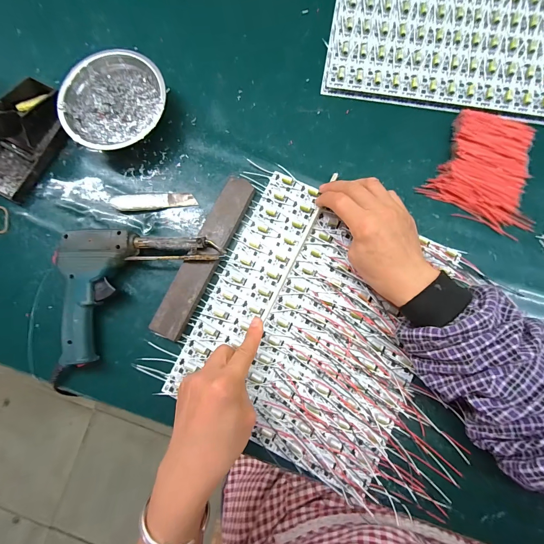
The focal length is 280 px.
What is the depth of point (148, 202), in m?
0.338
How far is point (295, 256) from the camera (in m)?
0.328
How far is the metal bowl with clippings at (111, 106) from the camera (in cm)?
34.9
